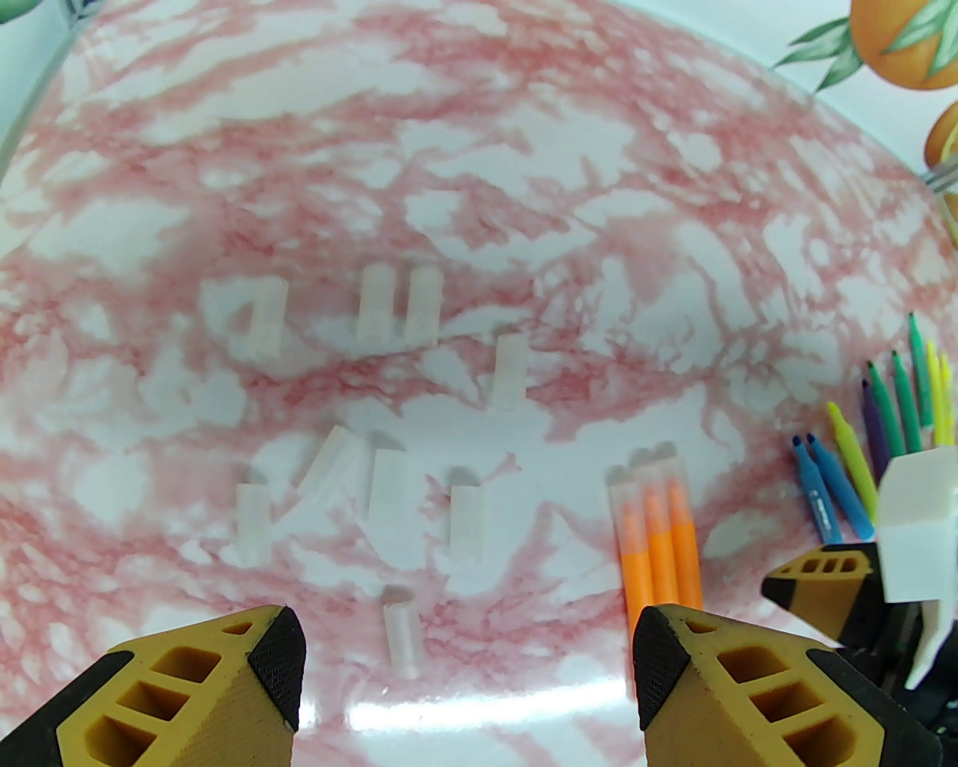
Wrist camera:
Is the yellow marker seen at (x=846, y=437) within 50 centimeters of the gripper's fingertips by straight-line distance? Format: JSON
=> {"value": true}
are the fingers sitting to the left of the purple pen seen at (x=879, y=451)? Format: JSON
=> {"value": true}
